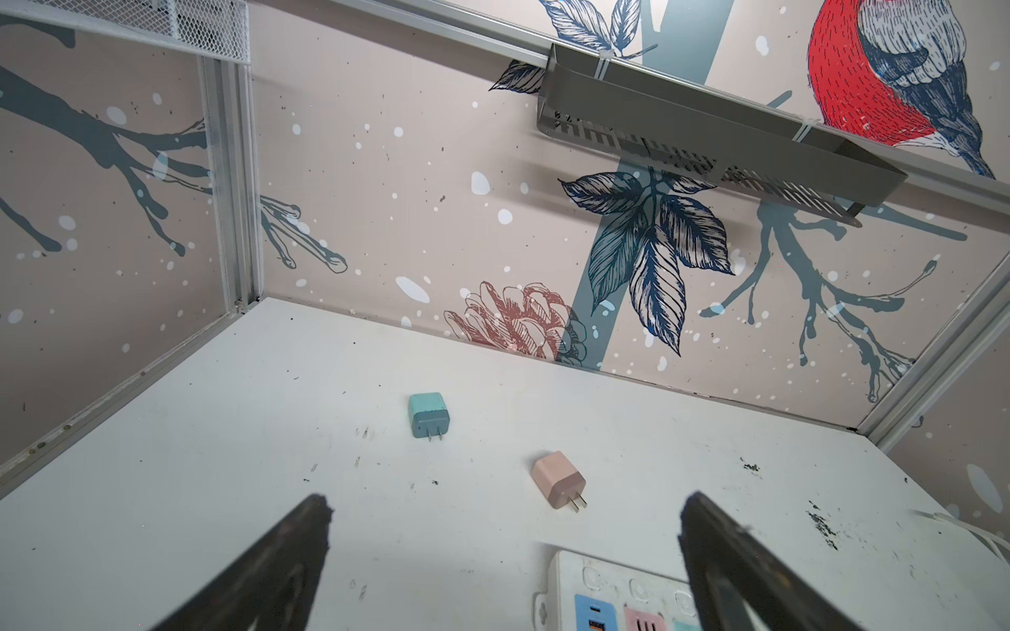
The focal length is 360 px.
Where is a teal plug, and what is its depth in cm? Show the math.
Position in the image: (429, 416)
Edges: (409, 417), (448, 412)
Span in pixels = sqrt((448 - 409)^2 + (417 - 412)^2) = 39 px
Actual span ≈ 4.4 cm
Depth = focal length * actual span / span in pixels = 360 * 4.4 / 39 = 40.6 cm
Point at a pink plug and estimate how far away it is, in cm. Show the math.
Position in the image: (558, 480)
Edges: (543, 495), (577, 470)
Span in pixels = sqrt((577 - 543)^2 + (495 - 470)^2) = 42 px
Actual span ≈ 4.6 cm
Depth = focal length * actual span / span in pixels = 360 * 4.6 / 42 = 39.4 cm
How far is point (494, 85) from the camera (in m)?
0.495
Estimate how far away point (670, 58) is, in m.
0.481
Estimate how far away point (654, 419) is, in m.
0.558
